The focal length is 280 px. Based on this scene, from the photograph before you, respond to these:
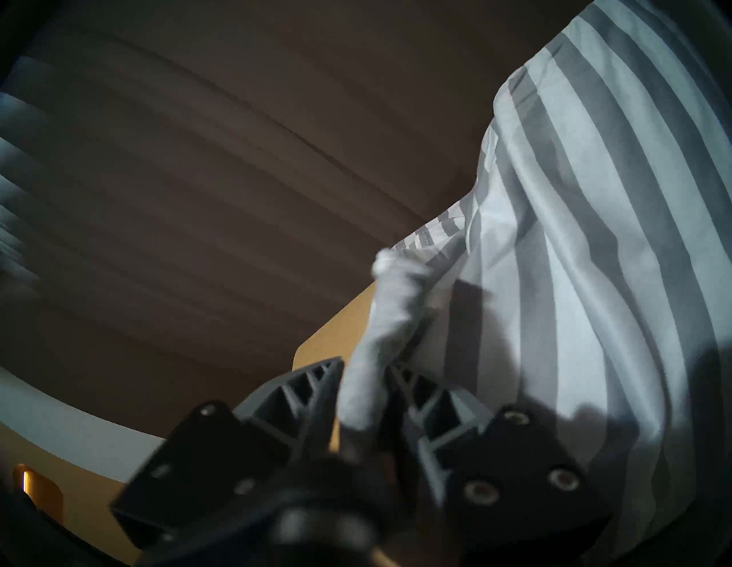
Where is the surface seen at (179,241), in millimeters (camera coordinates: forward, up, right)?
(1001, 152, -697)

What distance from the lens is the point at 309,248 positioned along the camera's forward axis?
40.34 inches

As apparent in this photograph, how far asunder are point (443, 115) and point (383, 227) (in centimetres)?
39.0

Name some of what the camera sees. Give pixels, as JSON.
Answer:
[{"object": "shirt", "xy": [594, 198]}]

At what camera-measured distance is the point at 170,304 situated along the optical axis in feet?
4.336

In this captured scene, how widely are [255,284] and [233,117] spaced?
0.686 meters

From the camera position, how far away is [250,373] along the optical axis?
1.965 m

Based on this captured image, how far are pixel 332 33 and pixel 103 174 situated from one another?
85.2 cm

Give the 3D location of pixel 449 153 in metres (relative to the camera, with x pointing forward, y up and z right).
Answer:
(0.760, 0.362, 0.249)

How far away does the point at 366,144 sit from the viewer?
2.432 feet

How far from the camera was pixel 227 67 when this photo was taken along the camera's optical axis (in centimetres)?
58.4

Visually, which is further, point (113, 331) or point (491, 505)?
point (113, 331)

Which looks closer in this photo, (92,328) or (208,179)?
(208,179)

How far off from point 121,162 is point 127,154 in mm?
49

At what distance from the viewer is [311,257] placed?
1062 millimetres

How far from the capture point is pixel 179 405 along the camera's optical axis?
1.506 metres

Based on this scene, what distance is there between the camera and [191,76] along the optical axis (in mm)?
589

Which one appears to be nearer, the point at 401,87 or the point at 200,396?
the point at 401,87
